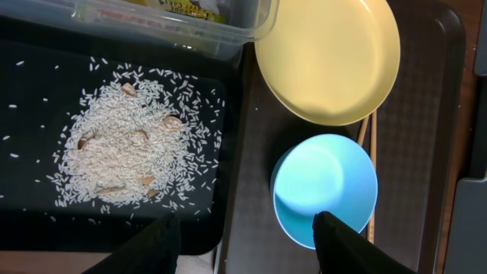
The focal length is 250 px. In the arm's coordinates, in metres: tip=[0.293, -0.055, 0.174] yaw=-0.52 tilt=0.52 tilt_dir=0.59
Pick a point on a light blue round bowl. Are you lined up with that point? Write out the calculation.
Light blue round bowl: at (323, 180)
Where the gripper would land: (203, 168)
Error right in the picture ~ 0.144 m
Error up in the picture ~ -0.016 m
Picture right, in the arm's axes = (cos(yaw), sin(yaw)) = (cos(-0.52), sin(-0.52)) = (0.868, -0.497)
Picture up, in the arm's axes = (-sin(yaw), cos(yaw)) = (0.497, 0.868)
Move = error right * picture right + error up * picture up = 0.144 * (0.868, -0.497) + (-0.016) * (0.497, 0.868) = (0.117, -0.085) m
Goal = tip + move = (0.293, -0.055) + (0.117, -0.085) = (0.410, -0.140) m
Length of the move = sqrt(0.117**2 + (-0.085)**2) = 0.145 m
Lined up (within 0.02 m)? 0.145 >= 0.02, so no
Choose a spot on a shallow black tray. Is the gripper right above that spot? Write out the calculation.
Shallow black tray: at (49, 46)
Where the gripper would land: (203, 168)
Error right in the picture ~ -0.145 m
Error up in the picture ~ 0.117 m
Picture right, in the arm's axes = (cos(yaw), sin(yaw)) = (cos(-0.52), sin(-0.52)) = (0.868, -0.497)
Picture up, in the arm's axes = (-sin(yaw), cos(yaw)) = (0.497, 0.868)
Move = error right * picture right + error up * picture up = -0.145 * (0.868, -0.497) + 0.117 * (0.497, 0.868) = (-0.068, 0.174) m
Goal = tip + move = (0.293, -0.055) + (-0.068, 0.174) = (0.225, 0.119) m
Length of the move = sqrt((-0.068)**2 + 0.174**2) = 0.187 m
Lined up (within 0.02 m)? 0.187 >= 0.02, so no
